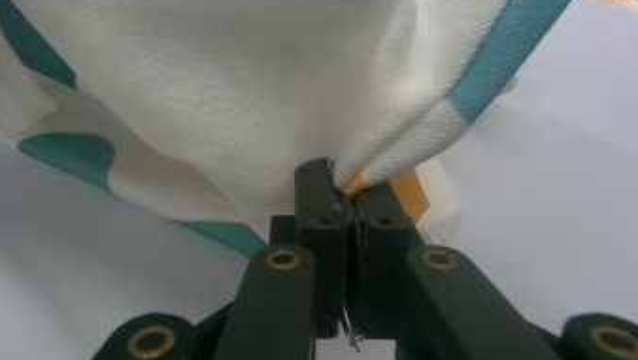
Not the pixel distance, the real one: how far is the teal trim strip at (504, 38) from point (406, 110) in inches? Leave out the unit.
0.9

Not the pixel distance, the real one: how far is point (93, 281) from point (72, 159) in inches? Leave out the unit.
2.5

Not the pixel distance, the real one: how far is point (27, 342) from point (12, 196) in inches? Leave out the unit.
3.1

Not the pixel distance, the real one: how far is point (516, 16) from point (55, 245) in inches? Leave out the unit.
7.9

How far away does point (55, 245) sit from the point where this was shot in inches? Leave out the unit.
7.2

